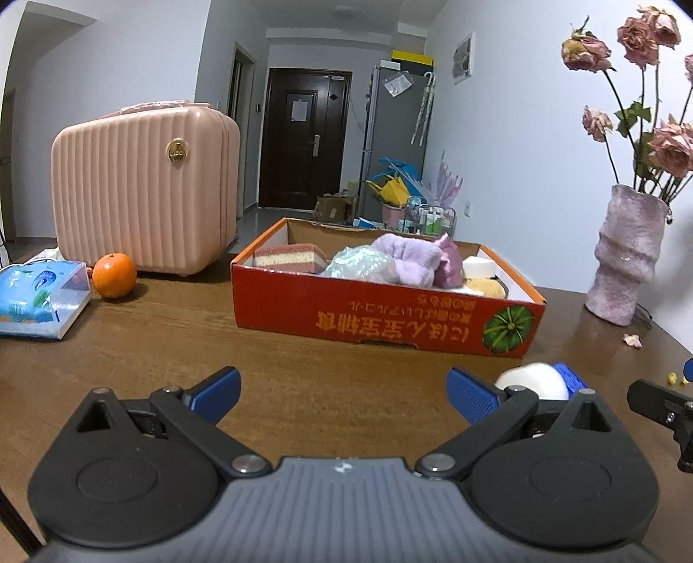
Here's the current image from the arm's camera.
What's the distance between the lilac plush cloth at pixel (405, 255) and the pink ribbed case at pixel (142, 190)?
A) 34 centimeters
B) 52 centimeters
A
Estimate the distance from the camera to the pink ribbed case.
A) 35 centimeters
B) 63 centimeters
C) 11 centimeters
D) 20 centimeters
A
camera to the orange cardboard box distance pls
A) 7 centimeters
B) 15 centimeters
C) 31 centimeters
C
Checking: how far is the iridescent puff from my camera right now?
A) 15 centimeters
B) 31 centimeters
B
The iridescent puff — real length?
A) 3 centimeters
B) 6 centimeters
B
